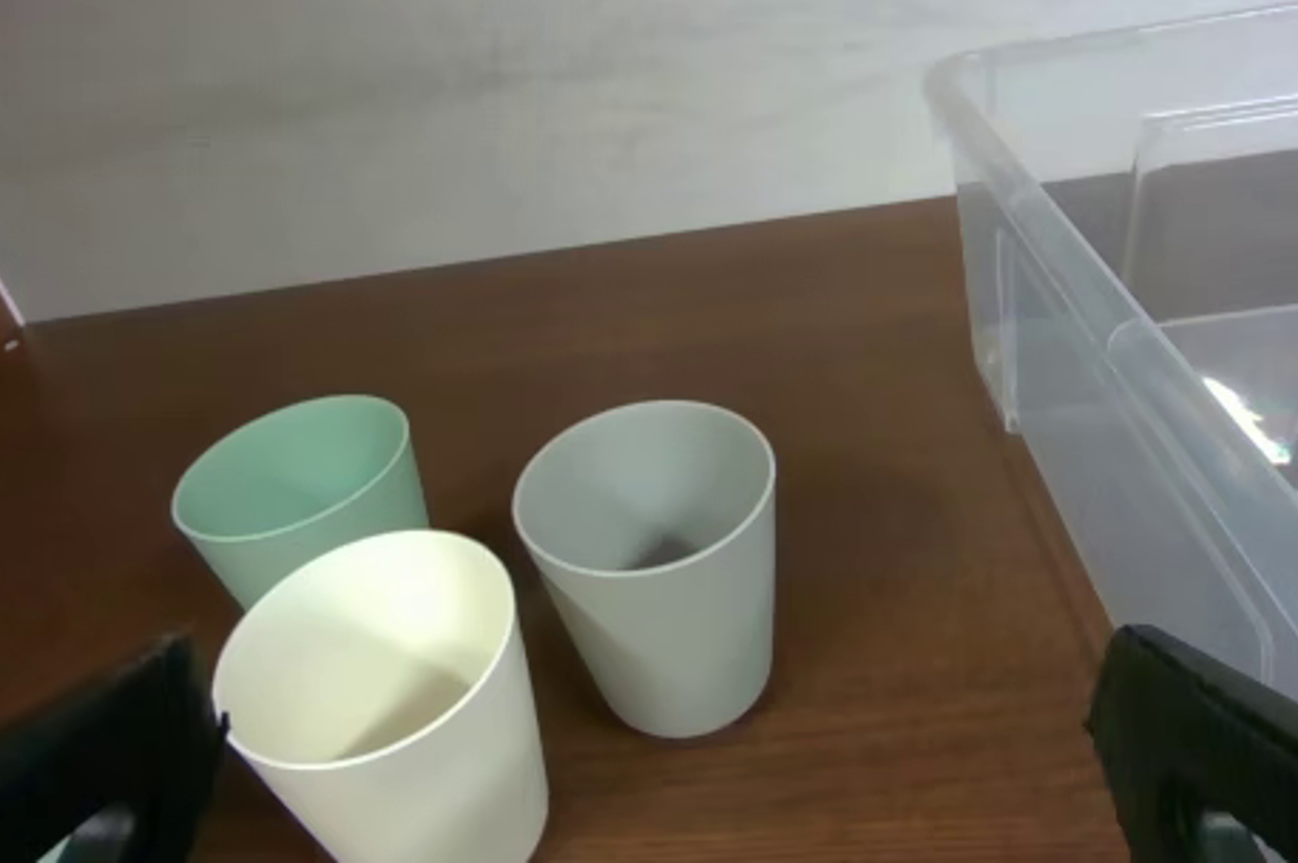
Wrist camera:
How far should the jaws open to grab the white cup at (646,489)?
(a) 37.4 cm
(b) 11.6 cm
(c) 20.8 cm
(d) 6.4 cm
d
Of the container at (1265,183) and the white cup at (646,489), which lies nearer to the camera?
(a) the white cup
(b) the container
a
How long would the white cup at (646,489) be if I held it up to a ruler?
(a) 10.1 cm
(b) 15.0 cm
a
how far between the white cup at (646,489) and the container at (1265,183)
(a) 21.3 cm
(b) 30.3 cm
b
